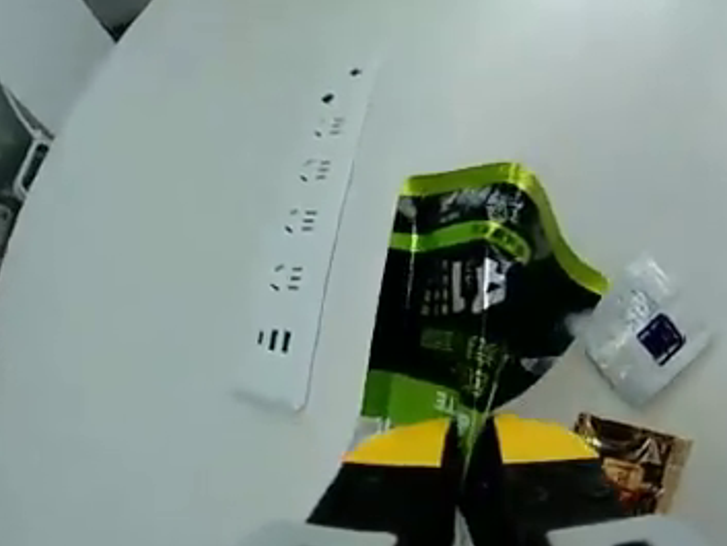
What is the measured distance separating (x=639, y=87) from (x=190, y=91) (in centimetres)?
45.0

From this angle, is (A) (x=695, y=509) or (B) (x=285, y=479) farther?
(B) (x=285, y=479)

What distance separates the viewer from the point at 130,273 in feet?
1.17

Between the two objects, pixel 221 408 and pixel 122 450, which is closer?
pixel 221 408

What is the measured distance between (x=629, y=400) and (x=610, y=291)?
61mm

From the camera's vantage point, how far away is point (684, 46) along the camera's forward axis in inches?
9.44

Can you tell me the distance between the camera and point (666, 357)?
0.18 m

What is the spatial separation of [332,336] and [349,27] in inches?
11.85

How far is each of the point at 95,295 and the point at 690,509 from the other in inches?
18.96

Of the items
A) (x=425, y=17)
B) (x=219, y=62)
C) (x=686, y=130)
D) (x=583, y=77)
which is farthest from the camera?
(x=219, y=62)

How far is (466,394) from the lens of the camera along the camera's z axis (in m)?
0.11

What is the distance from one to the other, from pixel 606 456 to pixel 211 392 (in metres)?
0.24

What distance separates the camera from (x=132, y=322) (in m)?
0.33

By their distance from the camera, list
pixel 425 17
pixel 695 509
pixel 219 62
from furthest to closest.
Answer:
pixel 219 62
pixel 425 17
pixel 695 509

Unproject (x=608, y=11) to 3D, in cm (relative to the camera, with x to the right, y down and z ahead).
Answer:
(20.2, -22.5, 28.0)

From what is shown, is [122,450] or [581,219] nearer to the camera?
[581,219]

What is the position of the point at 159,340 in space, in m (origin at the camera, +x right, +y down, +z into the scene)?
(-0.162, 0.056, 0.313)

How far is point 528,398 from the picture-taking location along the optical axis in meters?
0.20

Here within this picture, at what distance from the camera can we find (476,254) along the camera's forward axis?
12.0cm

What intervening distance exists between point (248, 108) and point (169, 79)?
0.635 ft

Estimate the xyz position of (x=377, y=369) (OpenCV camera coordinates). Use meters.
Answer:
(0.004, 0.030, 0.133)

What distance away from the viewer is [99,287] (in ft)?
1.21

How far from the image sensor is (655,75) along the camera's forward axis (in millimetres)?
241
